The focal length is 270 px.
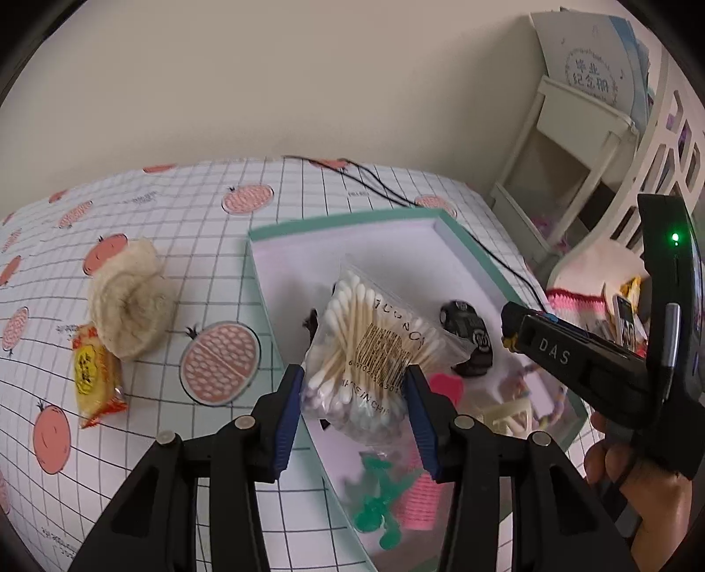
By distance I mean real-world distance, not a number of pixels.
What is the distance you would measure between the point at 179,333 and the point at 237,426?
0.509 ft

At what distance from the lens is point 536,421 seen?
18.1 centimetres

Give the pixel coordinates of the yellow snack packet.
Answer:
[95, 374]

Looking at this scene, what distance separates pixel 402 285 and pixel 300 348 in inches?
4.48

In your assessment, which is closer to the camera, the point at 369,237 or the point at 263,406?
the point at 263,406

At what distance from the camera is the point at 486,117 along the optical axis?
1.221 ft

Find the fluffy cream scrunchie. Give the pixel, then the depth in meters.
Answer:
(128, 304), 0.166 meters

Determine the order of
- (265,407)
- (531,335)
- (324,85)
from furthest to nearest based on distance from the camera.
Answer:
(324,85) → (531,335) → (265,407)

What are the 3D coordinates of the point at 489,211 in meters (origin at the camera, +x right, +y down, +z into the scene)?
(0.235, -0.155, 0.399)

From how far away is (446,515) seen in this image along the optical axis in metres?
0.137

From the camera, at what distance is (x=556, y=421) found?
19.0 cm

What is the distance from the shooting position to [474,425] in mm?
71

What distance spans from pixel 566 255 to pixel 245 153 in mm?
530

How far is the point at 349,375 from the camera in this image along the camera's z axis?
12.2 centimetres

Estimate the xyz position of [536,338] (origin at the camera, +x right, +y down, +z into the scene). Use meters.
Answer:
(0.089, 0.017, 0.108)

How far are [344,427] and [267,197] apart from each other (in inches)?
11.32

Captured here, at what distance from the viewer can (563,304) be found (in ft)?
0.974

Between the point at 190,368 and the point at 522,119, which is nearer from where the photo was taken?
the point at 190,368

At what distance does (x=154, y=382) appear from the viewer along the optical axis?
6.20 inches

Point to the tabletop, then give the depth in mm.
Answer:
(212,229), 260 mm
